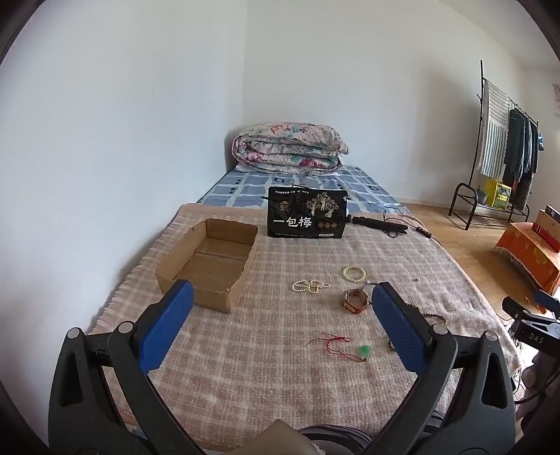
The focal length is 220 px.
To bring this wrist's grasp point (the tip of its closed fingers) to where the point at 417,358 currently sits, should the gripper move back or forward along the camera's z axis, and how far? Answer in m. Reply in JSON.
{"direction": "back", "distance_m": 0.072}

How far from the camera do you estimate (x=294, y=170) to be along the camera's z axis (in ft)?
4.466

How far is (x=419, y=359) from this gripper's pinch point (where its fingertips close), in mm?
93

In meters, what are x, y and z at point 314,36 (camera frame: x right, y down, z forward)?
(0.279, -1.533, 1.294)

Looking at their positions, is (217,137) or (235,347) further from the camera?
(217,137)

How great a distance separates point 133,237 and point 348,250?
600 mm

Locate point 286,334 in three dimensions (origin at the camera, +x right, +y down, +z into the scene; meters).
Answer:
(0.010, 0.202, 0.345)

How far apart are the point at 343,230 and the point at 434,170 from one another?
1.851m

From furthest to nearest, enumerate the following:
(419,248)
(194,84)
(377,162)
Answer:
1. (377,162)
2. (194,84)
3. (419,248)

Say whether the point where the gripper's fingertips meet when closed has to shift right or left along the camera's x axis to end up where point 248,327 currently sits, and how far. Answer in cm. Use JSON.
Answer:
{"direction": "left", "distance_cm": 6.0}

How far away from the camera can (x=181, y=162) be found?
72.8cm

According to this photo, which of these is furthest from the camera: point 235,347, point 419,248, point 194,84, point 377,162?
point 377,162

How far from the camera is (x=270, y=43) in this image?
52.62 inches

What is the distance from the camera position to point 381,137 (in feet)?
5.486

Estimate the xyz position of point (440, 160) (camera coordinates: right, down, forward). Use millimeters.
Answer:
(1622, -617, 1704)

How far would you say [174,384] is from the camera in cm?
23.0

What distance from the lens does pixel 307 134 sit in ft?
4.087

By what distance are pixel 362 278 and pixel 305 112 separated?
1.531 m

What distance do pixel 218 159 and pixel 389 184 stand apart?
5.114 ft

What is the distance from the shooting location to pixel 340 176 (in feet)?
4.676

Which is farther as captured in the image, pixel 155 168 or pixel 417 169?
pixel 417 169

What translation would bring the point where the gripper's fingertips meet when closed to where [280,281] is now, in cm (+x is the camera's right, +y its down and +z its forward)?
(-0.2, 10.1, 33.9)

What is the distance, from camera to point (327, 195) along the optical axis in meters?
0.613

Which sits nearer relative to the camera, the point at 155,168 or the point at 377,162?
the point at 155,168

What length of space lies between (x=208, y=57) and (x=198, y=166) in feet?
1.778

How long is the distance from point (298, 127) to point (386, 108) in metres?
0.956

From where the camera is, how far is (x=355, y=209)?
90.6 cm
